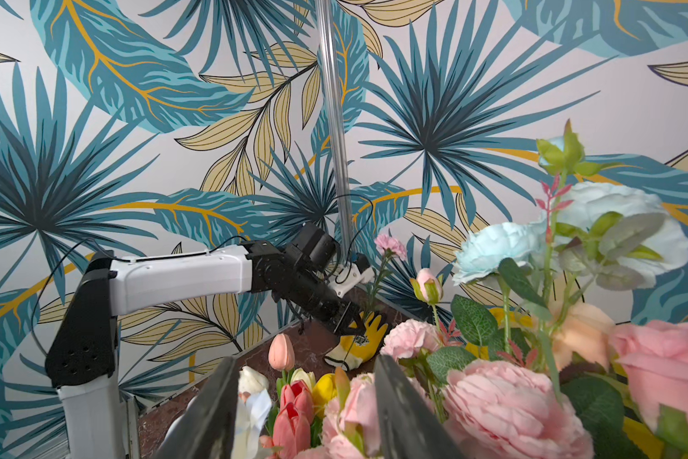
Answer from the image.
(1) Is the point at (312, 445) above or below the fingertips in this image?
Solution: below
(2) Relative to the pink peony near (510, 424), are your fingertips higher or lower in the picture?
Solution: higher
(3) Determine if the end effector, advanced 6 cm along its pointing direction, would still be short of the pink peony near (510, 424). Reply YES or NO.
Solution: NO
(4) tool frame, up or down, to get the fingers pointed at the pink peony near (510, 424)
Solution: down
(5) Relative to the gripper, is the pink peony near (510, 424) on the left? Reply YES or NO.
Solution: NO
